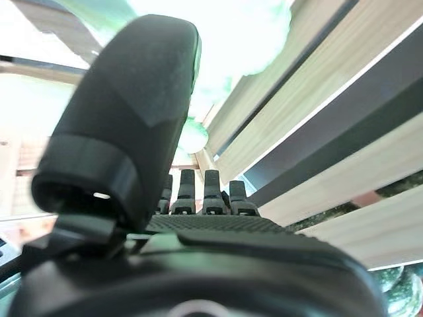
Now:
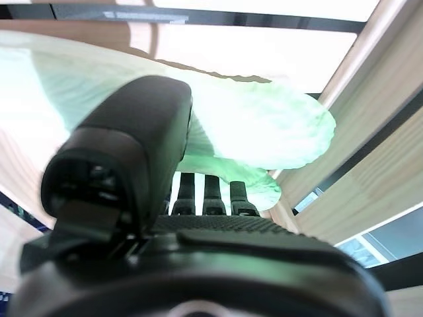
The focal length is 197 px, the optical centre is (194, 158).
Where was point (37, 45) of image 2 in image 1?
out of view
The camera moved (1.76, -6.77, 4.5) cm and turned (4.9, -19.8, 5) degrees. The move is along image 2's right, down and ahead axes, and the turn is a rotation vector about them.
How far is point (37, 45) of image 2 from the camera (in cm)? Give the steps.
Match in image 1: out of view, so can't triangulate
Depth ≈ 11.7 cm
